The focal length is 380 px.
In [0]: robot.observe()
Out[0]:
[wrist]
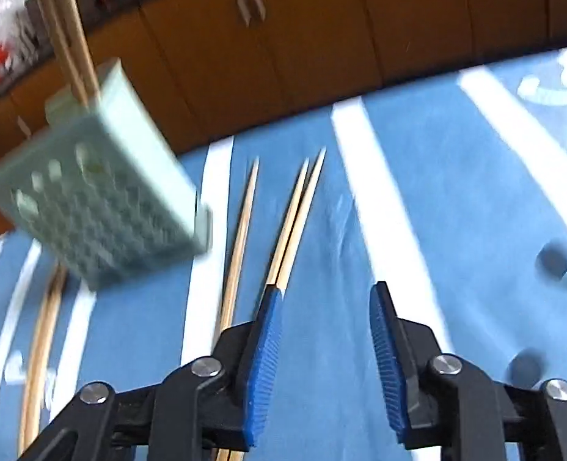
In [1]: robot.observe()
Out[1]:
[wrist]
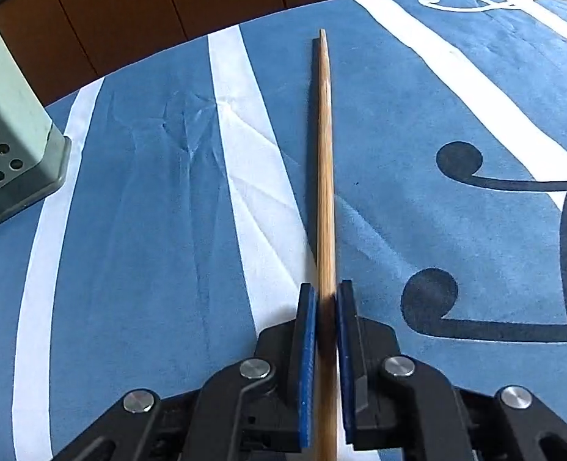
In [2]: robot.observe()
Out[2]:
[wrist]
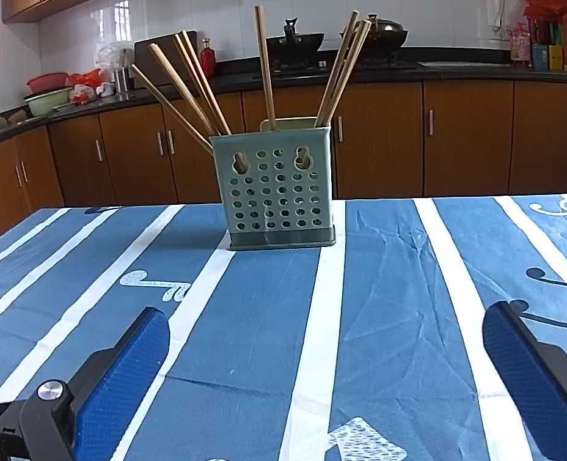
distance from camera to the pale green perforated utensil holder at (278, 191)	41.8 centimeters
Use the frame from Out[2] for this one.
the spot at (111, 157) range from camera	171.1 centimeters
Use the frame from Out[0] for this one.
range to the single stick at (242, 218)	29.2 centimeters
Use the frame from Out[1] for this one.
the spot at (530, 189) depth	13.6 centimeters
